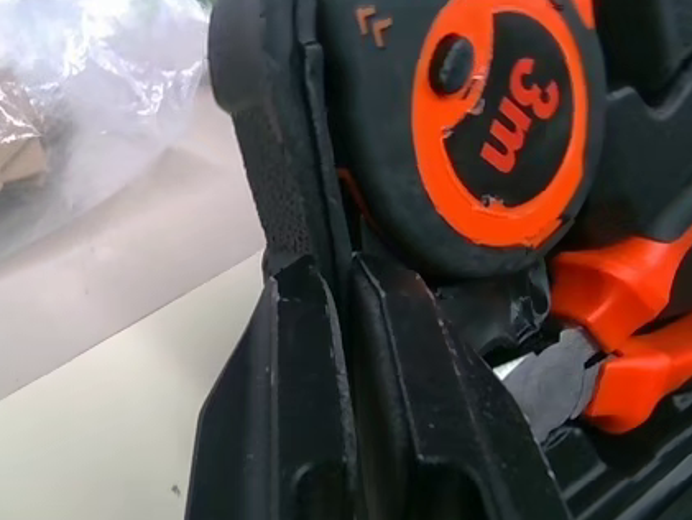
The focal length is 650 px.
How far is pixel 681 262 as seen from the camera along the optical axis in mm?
155

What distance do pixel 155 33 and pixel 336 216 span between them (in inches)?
9.93

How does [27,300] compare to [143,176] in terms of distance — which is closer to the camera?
[27,300]

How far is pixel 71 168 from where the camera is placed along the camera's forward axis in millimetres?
300

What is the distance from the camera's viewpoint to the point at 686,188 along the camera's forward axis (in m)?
0.148

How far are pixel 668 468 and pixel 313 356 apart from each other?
12.1 centimetres

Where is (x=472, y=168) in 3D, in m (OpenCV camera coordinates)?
(0.021, -0.015, 0.110)

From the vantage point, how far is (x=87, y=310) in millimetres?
245

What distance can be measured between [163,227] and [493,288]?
0.652ft

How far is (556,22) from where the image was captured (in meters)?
0.118

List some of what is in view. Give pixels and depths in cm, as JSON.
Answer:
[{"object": "tape measure", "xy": [487, 112], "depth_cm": 11.0}]

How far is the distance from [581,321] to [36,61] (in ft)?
0.788

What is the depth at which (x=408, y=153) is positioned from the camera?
0.100m

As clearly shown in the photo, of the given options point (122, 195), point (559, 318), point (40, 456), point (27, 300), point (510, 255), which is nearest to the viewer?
point (510, 255)

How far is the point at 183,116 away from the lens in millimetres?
337

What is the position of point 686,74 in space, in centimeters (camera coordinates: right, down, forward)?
(7.2, -3.9, 14.4)

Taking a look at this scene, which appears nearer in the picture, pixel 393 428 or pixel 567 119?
pixel 393 428

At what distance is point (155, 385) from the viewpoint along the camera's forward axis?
0.210 meters
